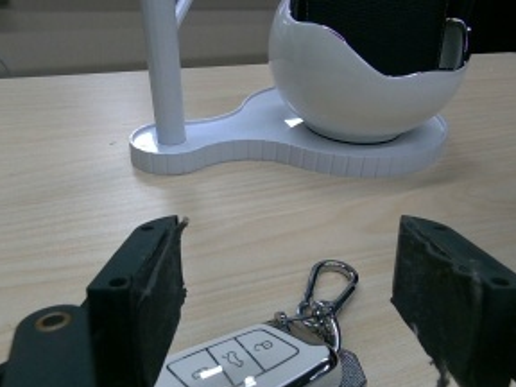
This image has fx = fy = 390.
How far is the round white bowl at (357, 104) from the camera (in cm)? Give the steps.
True span ≈ 11.8 cm
Opposite edges: (271, 66), (456, 87)
Apparent span = sqrt((456 - 271)^2 + (87 - 66)^2) = 186 px
Depth = focal length * true span / apparent span = 390 * 11.8 / 186 = 24.7 cm
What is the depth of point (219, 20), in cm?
140.5
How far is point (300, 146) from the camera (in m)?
0.267
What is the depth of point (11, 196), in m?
0.227
